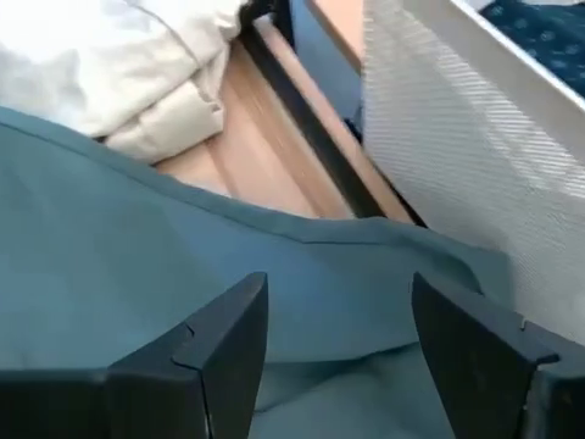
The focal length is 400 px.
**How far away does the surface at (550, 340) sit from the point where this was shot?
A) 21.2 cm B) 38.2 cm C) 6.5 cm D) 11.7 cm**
C

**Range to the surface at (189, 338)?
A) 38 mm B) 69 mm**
B

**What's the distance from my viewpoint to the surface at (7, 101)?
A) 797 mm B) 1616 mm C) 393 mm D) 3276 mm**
C

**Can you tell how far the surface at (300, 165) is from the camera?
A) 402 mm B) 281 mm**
A

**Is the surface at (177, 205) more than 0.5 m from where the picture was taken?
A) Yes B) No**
B

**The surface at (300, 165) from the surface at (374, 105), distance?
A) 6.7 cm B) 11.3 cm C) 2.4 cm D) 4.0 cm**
B

